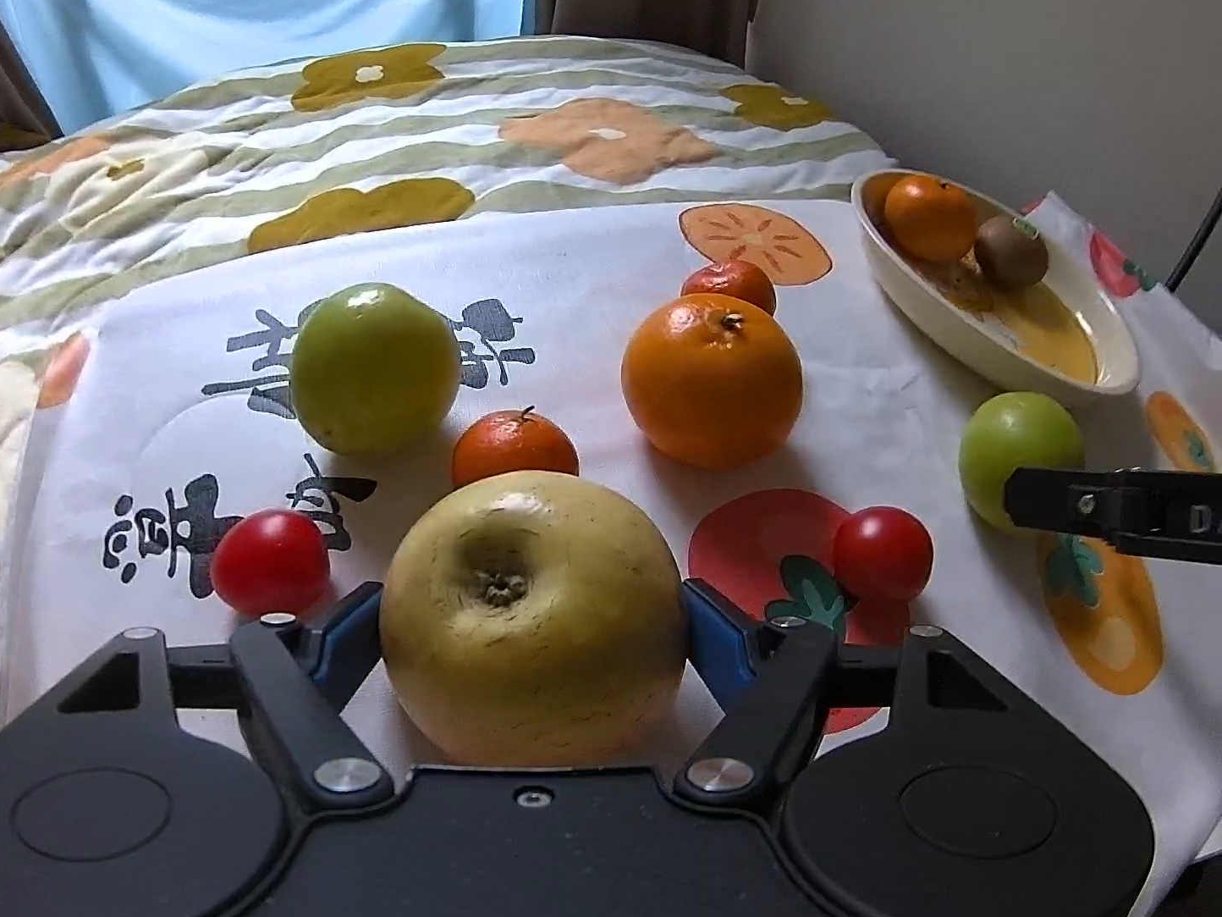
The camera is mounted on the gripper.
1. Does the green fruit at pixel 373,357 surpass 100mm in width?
No
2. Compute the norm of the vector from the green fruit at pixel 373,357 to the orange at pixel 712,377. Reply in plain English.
The estimated distance from the orange at pixel 712,377 to the green fruit at pixel 373,357 is 100mm.
